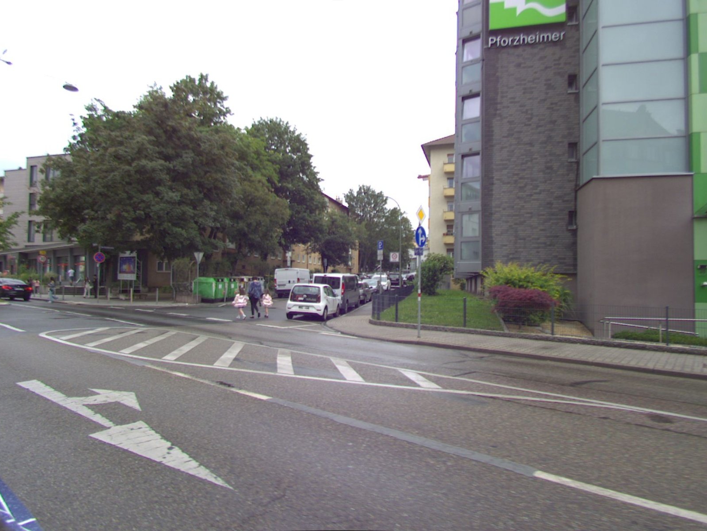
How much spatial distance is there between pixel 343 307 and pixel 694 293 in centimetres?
1354

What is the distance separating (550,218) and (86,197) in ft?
94.5

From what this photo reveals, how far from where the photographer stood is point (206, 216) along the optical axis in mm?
27585

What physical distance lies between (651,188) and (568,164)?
318cm

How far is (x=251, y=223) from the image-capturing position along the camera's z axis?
113 feet

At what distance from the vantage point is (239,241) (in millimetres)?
34063

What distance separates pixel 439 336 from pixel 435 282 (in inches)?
441

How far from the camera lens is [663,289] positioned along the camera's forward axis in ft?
48.2

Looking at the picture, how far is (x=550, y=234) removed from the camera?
1734cm

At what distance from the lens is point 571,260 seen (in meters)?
17.1

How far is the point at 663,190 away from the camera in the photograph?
14.8 m

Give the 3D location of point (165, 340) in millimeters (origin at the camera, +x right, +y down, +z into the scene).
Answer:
(-4668, 1818, 10828)

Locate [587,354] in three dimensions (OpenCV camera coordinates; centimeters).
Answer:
(524, 193, 1008)

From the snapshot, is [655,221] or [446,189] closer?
[655,221]

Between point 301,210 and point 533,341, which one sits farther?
point 301,210

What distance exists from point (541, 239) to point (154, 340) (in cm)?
1418

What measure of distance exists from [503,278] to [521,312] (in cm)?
118

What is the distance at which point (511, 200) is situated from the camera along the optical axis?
695 inches

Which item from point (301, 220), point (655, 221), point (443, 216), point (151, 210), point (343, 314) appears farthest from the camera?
point (443, 216)

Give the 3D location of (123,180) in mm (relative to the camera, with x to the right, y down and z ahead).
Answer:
(-13349, -4807, 25184)

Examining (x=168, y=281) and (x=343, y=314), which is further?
(x=168, y=281)

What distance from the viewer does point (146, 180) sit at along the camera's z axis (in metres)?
25.5

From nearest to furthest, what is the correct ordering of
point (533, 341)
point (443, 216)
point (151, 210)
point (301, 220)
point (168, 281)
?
point (533, 341), point (151, 210), point (168, 281), point (301, 220), point (443, 216)
